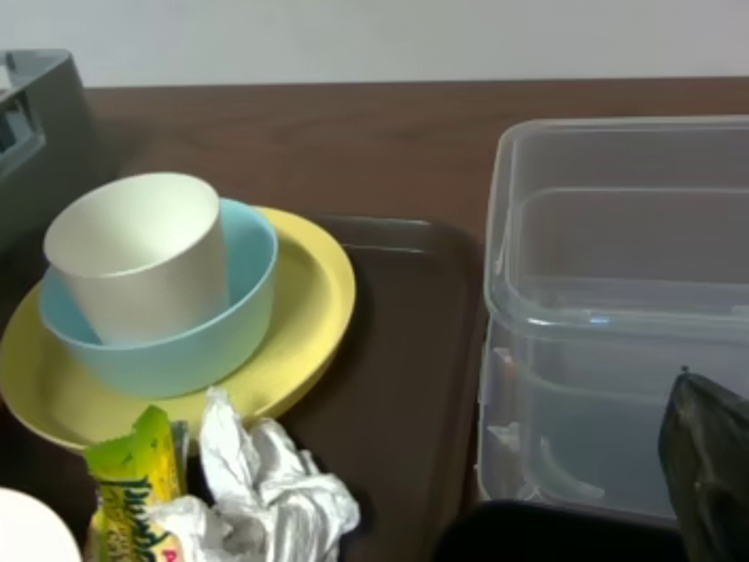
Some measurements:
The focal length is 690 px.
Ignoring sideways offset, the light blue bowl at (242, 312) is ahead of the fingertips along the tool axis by 18.5 centimetres.
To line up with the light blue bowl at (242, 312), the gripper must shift left.
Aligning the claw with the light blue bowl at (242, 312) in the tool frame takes 3.3 centimetres to the left and 11.0 centimetres down.
